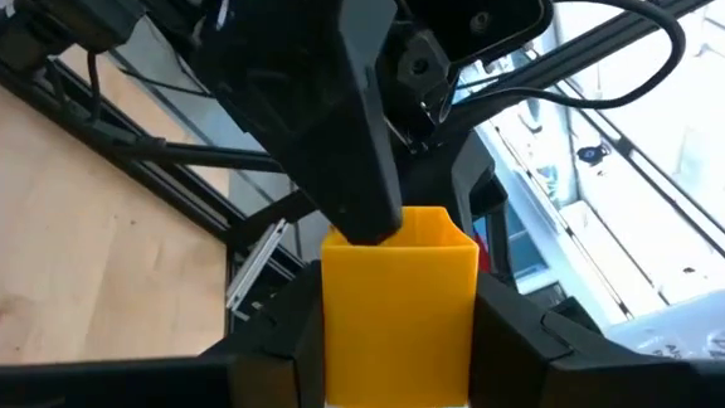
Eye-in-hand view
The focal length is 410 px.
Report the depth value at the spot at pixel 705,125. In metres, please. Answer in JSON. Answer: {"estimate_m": 3.049}
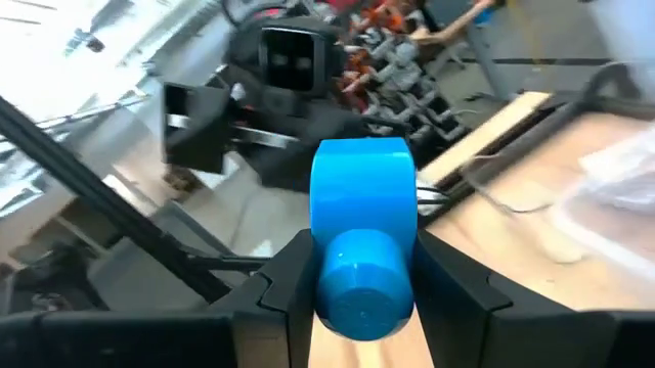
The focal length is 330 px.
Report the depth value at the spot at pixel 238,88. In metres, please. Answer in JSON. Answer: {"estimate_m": 0.238}
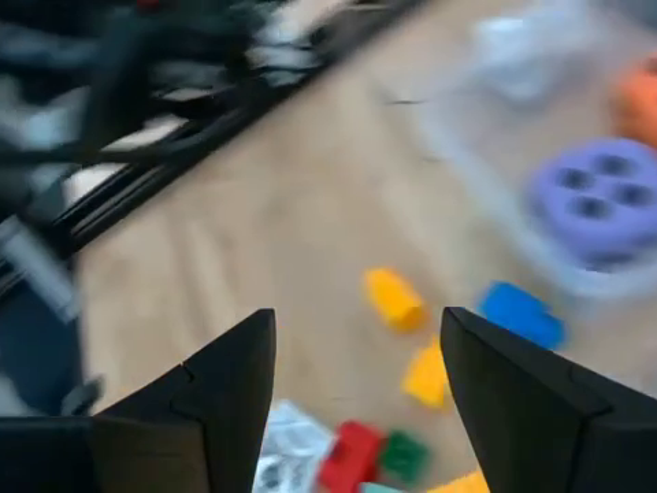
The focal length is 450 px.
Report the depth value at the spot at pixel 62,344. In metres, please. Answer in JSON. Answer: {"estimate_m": 0.989}
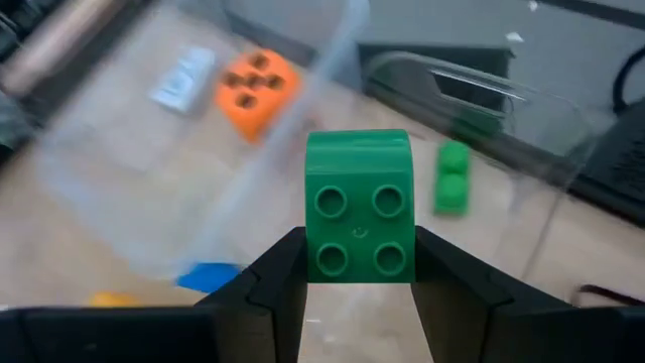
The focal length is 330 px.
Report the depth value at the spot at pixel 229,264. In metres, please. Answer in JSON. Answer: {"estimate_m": 0.338}
